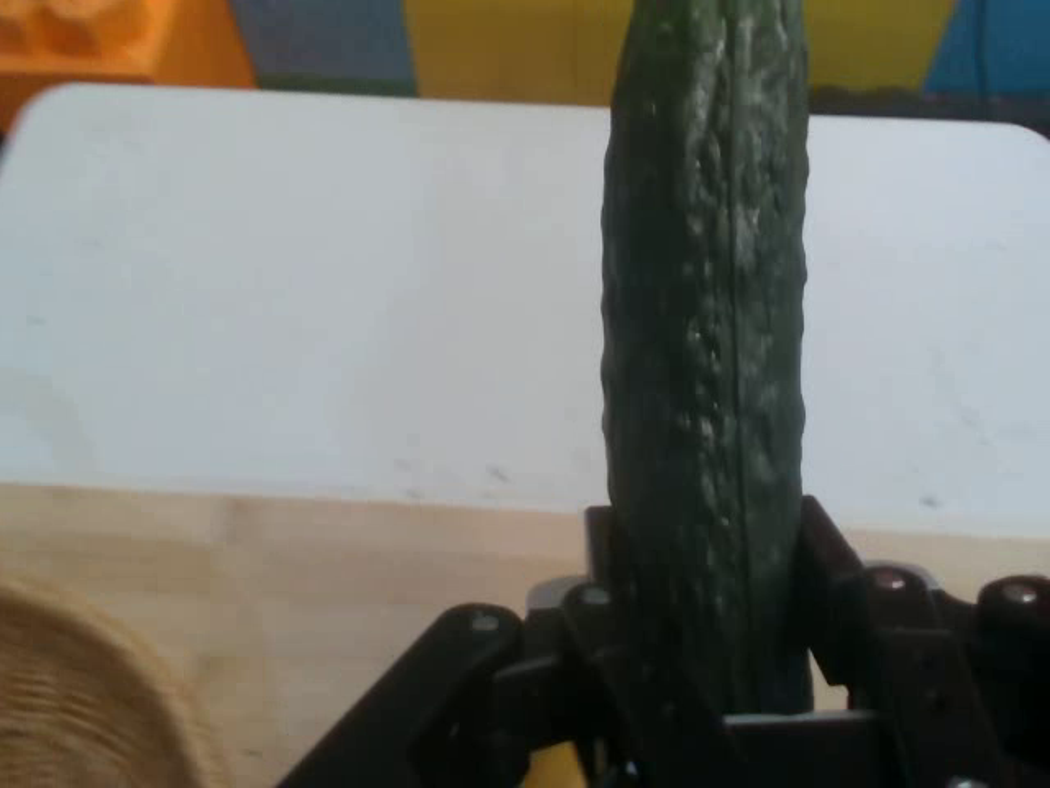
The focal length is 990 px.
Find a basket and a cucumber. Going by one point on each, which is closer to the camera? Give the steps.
Basket: at (95, 714), depth ≈ 35.5 cm
Cucumber: at (706, 160), depth ≈ 14.2 cm
Compare the depths: 14.2 < 35.5
Answer: cucumber
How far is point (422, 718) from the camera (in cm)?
11.1
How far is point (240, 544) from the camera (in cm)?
43.2
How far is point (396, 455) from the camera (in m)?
0.48
